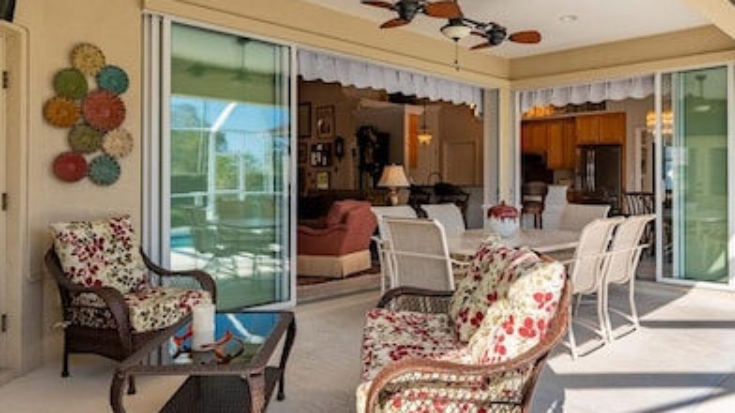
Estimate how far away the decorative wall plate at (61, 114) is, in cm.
349.6
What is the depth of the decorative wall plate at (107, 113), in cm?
366.4
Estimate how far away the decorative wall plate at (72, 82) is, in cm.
353.5
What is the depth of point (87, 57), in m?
3.619
